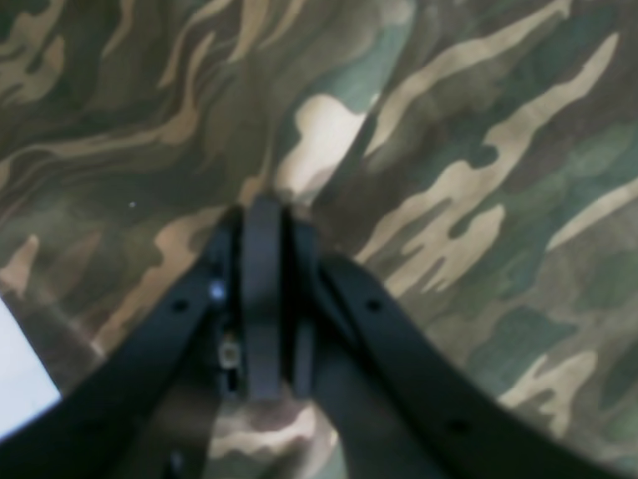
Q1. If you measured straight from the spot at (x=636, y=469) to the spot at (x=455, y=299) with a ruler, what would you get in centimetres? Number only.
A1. 7.9

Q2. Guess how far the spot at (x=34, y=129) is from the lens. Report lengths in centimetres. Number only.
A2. 17.9

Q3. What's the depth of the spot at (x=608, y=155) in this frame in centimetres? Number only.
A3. 17.3

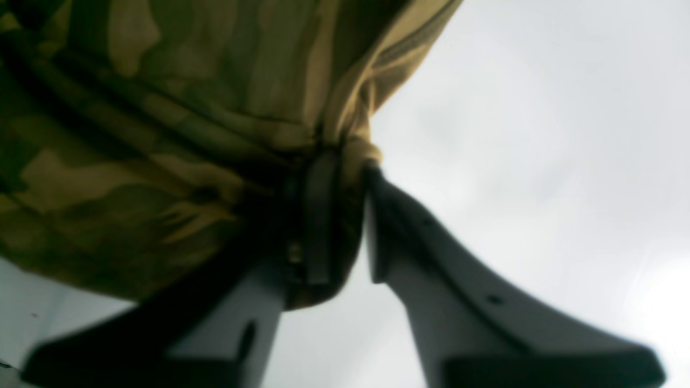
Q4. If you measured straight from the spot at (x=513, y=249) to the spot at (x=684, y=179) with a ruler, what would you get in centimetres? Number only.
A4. 15.8

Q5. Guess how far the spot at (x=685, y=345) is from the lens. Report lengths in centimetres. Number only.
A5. 26.9

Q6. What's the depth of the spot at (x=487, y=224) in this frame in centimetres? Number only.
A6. 20.8

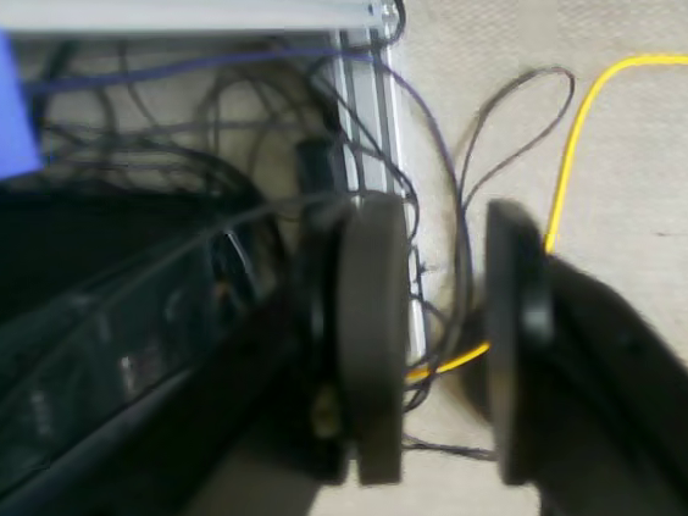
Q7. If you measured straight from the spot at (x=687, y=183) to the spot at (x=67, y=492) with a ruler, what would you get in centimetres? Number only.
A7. 67.5

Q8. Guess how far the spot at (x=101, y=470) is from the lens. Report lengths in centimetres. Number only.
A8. 6.7

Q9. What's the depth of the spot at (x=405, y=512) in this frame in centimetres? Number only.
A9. 85.7

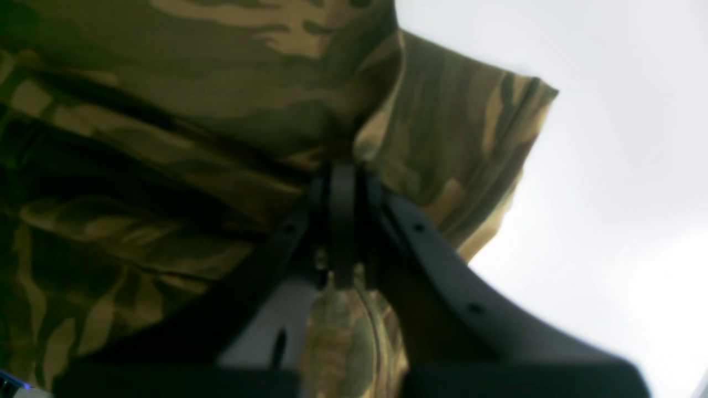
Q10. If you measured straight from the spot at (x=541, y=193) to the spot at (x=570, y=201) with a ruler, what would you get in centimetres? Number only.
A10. 2.6

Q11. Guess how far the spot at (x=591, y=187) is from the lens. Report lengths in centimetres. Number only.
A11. 20.0

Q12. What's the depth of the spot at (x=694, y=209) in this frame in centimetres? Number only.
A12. 23.0

